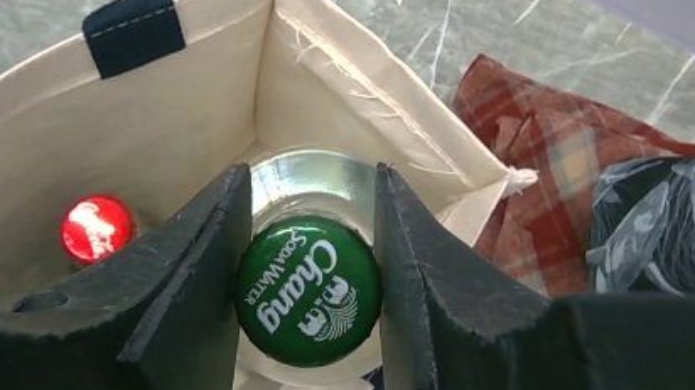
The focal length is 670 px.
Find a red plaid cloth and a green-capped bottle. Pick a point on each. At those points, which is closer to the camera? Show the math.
Red plaid cloth: at (552, 156), depth ≈ 52.0 cm
Green-capped bottle: at (309, 291), depth ≈ 12.3 cm
Compare the depths: 12.3 < 52.0
Answer: green-capped bottle
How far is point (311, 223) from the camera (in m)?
0.127
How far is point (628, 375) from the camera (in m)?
0.031
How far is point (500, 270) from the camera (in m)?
0.088
